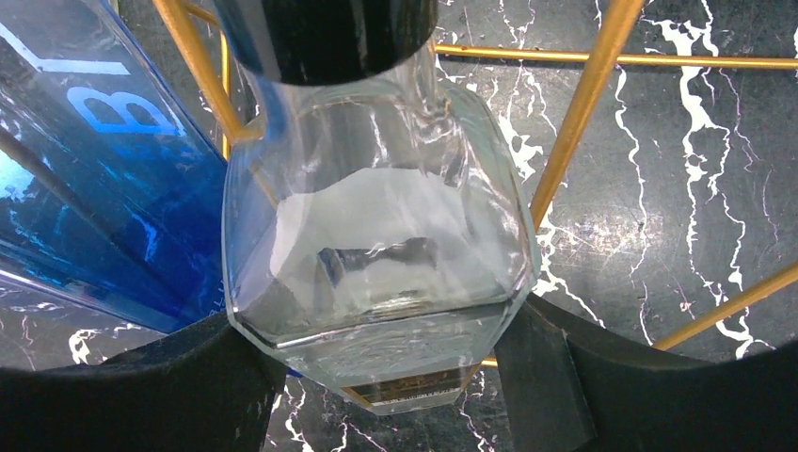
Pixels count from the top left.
### the bottle near x=383, y=259 less than 2in from the end effector fingertips
Answer yes or no.
no

